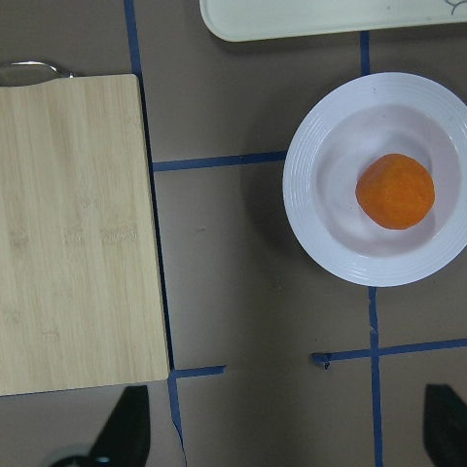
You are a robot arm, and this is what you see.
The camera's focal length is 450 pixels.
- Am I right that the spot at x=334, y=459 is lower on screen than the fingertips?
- Yep.
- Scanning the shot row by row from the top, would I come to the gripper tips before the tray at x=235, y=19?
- Nope.
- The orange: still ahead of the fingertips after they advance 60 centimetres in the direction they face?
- Nope.
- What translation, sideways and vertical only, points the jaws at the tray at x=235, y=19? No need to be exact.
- 3 centimetres to the left, then 24 centimetres up.
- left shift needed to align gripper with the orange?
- Nope.
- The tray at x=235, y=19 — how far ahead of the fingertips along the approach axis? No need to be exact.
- 33 centimetres.
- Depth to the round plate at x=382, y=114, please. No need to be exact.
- 47 centimetres.
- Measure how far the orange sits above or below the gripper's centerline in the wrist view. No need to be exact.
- 7 centimetres up.
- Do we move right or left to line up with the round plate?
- Right.
